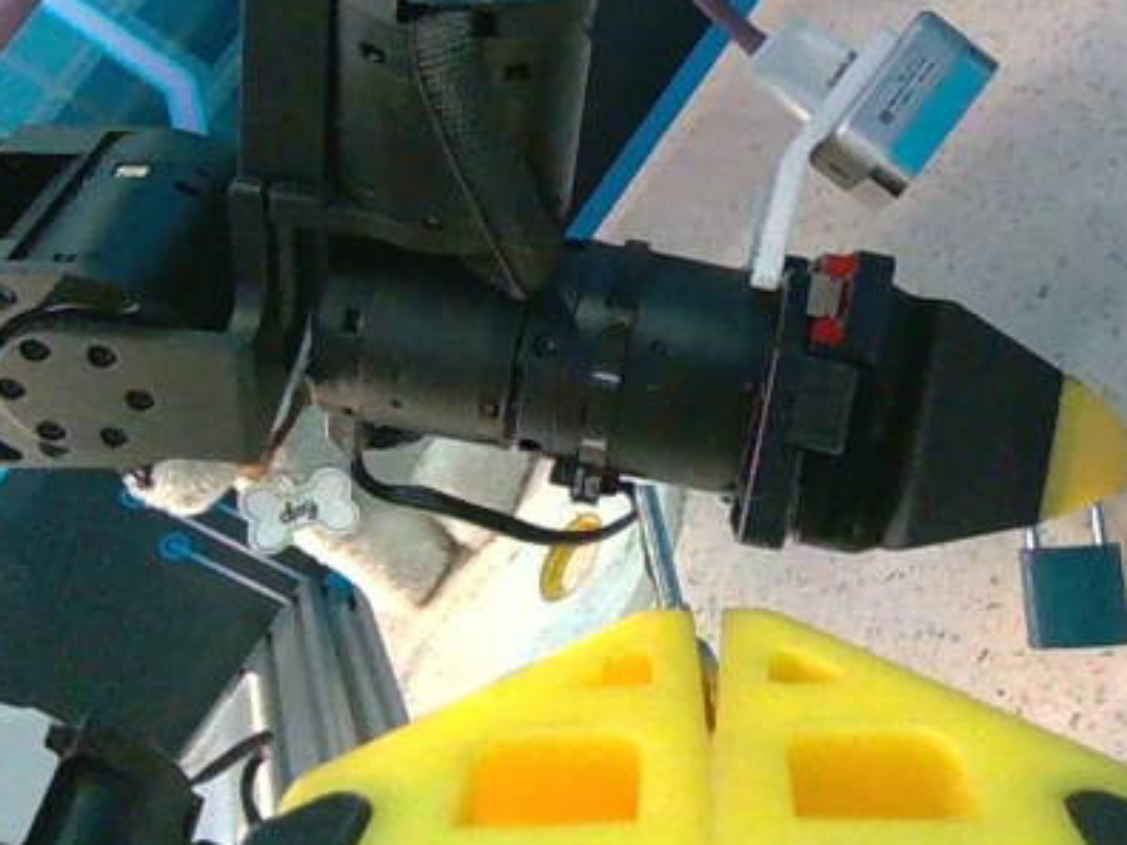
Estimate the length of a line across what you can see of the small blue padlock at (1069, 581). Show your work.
Actual size ~ 2.7 cm
Edges: (1021, 588), (1126, 575)
Size in the image = sqrt((1126 - 1021)**2 + (588 - 575)**2) = 106 px
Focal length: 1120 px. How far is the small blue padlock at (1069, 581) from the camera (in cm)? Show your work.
Distance from the camera = focal length * actual size / size in the image = 1120 * 2.7 / 106 = 28.5 cm
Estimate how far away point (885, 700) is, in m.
0.07
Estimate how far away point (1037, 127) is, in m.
0.43
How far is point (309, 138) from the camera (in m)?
0.23
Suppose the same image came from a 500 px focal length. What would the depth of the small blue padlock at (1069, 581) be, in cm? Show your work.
Distance from the camera = focal length * actual size / size in the image = 500 * 2.7 / 106 = 12.7 cm
